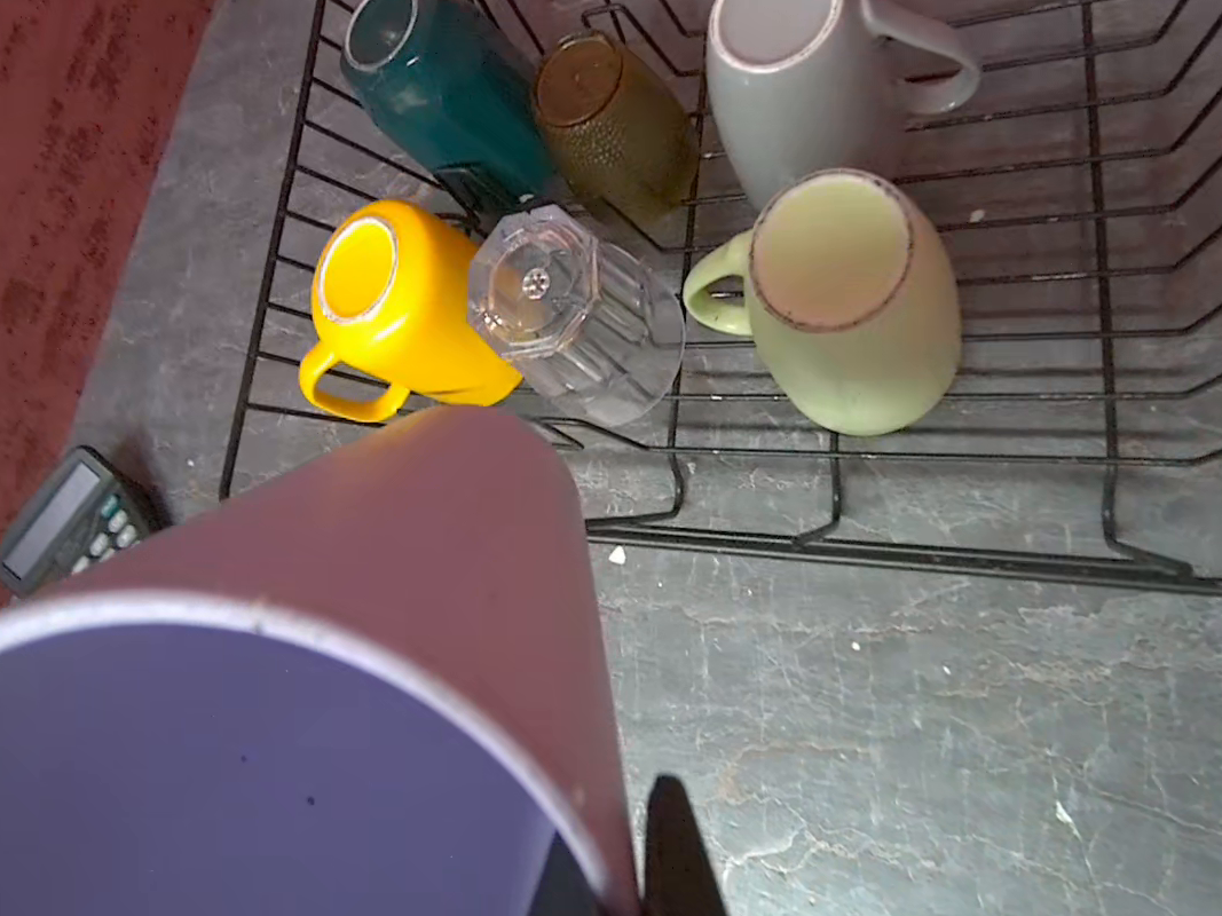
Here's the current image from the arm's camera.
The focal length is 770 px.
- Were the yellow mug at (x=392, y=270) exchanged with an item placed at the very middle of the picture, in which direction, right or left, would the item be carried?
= left
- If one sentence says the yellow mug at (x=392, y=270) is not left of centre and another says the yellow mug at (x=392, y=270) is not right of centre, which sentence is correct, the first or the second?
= the second
